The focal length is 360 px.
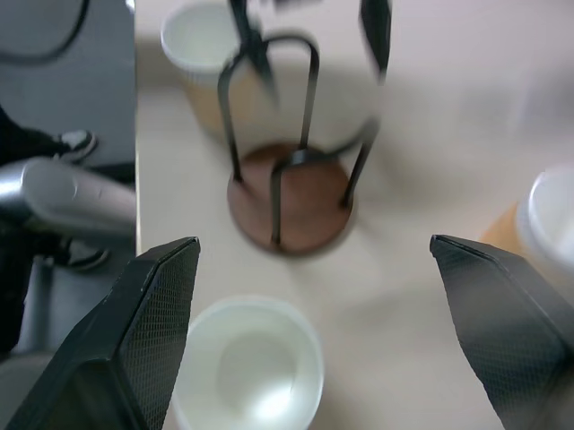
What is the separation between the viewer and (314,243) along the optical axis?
275 mm

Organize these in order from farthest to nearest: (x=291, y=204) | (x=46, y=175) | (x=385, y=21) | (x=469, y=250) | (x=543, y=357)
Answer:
(x=46, y=175) → (x=291, y=204) → (x=385, y=21) → (x=469, y=250) → (x=543, y=357)

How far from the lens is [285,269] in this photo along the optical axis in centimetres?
27.3

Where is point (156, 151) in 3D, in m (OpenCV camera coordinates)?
(-0.111, -0.056, 0.310)

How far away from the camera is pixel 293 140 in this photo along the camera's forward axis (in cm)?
31.7

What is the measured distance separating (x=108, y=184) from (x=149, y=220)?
0.239 metres

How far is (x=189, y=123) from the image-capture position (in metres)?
0.323

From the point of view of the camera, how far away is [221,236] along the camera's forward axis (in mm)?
282

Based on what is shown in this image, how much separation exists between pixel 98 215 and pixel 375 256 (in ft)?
1.176

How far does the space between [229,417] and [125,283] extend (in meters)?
0.202

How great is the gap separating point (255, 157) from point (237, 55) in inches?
4.72

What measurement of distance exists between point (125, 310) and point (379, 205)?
26.0cm

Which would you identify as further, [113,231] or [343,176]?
[113,231]

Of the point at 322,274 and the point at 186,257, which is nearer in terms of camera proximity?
the point at 186,257

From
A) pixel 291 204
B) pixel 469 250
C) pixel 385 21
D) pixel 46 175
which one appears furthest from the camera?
pixel 46 175

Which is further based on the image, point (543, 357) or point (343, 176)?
point (343, 176)

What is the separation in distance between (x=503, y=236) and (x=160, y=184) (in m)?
0.264

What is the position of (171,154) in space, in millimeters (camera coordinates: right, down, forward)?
(-98, -53, 310)

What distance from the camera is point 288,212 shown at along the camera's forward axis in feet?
0.933

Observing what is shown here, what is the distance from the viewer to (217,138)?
0.317 meters

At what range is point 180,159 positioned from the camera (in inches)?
12.14

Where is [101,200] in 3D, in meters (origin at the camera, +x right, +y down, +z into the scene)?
(-0.236, -0.019, 0.457)

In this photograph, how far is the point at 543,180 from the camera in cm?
22.2
